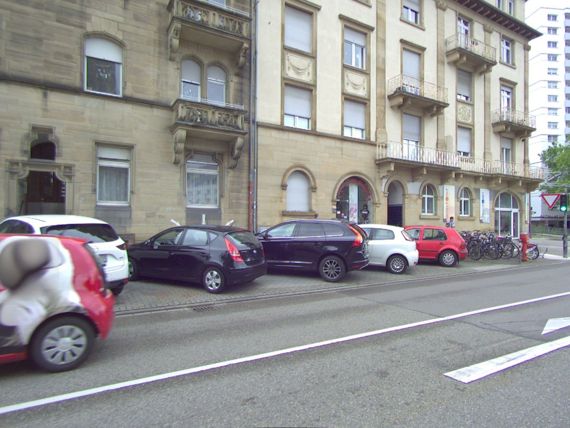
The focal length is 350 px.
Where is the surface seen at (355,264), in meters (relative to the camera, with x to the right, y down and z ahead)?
(1.95, 1.34, 9.66)

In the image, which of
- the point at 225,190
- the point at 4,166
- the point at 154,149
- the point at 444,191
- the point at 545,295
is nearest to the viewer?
the point at 545,295

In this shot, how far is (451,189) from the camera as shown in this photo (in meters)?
22.1

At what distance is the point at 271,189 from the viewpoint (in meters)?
15.7

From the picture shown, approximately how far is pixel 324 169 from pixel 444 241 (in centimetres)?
654

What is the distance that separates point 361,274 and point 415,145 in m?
11.4

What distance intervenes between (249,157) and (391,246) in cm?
709

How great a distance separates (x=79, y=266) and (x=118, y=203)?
9528mm

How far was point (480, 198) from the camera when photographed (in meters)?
23.7

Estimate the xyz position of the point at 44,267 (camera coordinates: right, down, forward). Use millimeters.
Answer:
(-2662, 565, 3911)

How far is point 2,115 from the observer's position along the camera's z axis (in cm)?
1096

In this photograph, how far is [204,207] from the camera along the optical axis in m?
14.2

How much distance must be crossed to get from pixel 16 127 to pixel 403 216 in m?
17.8

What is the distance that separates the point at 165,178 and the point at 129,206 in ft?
5.39

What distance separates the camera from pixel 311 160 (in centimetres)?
1676

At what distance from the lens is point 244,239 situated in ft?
30.5

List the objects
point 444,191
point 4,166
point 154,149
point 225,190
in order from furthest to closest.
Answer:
point 444,191
point 225,190
point 154,149
point 4,166

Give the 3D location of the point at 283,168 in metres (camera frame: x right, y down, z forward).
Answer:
(-0.06, -1.99, 15.97)

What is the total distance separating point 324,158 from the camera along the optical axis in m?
17.2

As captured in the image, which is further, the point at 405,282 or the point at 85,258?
the point at 405,282

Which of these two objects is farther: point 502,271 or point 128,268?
point 502,271

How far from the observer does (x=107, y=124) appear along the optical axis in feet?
40.7

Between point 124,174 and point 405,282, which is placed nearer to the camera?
point 405,282
